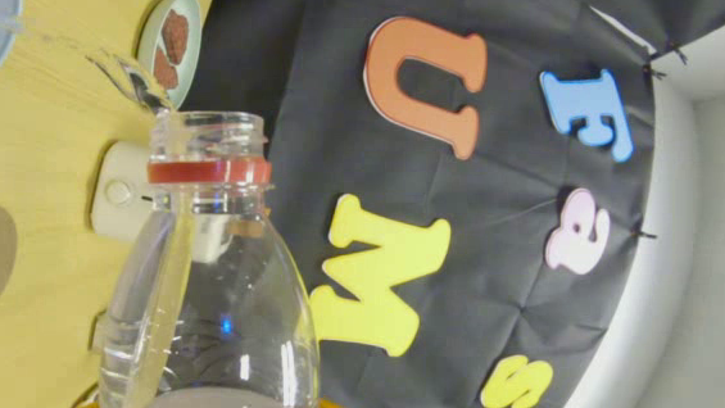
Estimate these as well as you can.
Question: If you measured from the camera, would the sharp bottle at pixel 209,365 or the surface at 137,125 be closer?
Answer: The sharp bottle at pixel 209,365 sits closer.

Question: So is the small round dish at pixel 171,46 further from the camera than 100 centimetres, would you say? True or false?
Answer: false

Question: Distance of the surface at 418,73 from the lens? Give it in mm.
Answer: 890 millimetres.

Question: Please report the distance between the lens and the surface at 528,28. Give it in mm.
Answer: Around 973 millimetres.

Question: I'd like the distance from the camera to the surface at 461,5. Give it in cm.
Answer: It's roughly 90.8 centimetres from the lens.

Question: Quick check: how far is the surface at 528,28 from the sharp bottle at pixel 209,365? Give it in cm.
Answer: It comes to 117.4 centimetres.

